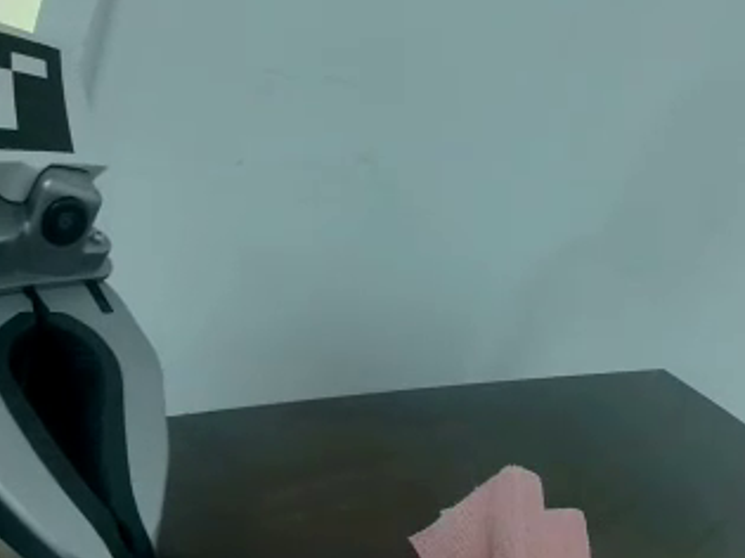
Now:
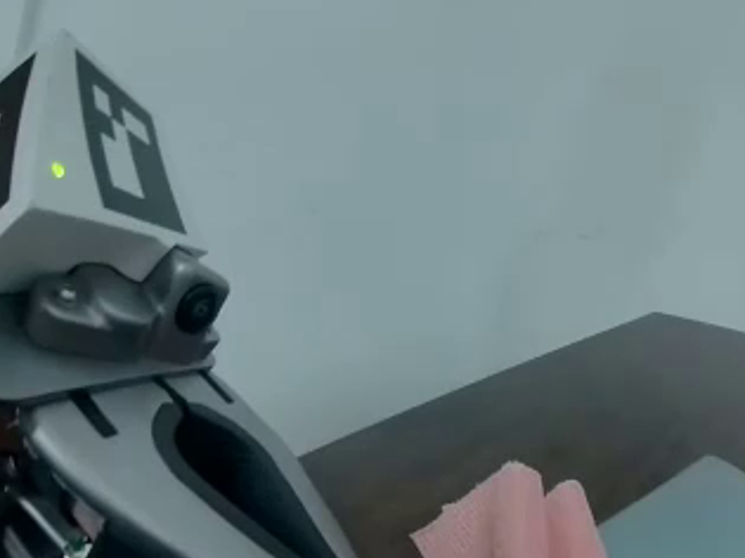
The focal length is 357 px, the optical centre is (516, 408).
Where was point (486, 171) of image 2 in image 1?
[551, 169]
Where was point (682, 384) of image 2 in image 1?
[626, 466]
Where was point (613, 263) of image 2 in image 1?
[641, 305]
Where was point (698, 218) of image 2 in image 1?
[742, 288]
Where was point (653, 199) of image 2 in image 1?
[703, 252]
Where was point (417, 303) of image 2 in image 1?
[439, 280]
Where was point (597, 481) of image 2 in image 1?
hidden
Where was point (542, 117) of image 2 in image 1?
[623, 131]
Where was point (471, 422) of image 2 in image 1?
[366, 432]
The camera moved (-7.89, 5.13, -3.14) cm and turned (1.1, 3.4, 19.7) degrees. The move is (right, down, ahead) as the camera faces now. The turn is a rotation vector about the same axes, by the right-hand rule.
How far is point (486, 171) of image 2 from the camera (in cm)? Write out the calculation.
Match in image 1: (551, 169)
Lens distortion: too large to triangulate
Depth ≈ 79.7 cm
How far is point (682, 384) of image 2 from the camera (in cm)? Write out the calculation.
Match in image 1: (626, 466)
Lens distortion: too large to triangulate
Depth ≈ 35.8 cm
